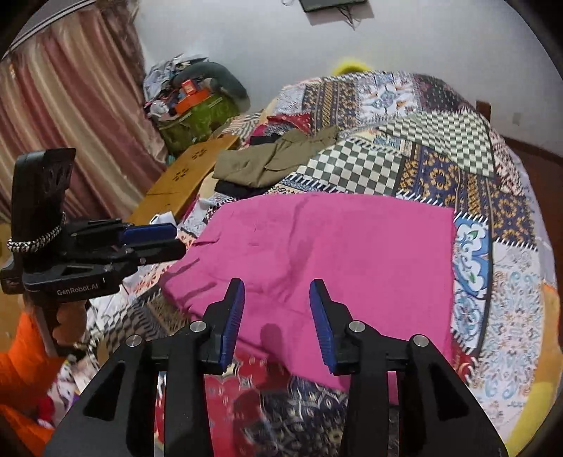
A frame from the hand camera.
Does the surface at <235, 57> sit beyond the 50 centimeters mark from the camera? Yes
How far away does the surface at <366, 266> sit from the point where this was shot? 20.0 centimeters
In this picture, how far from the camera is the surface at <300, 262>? 21.6 centimeters
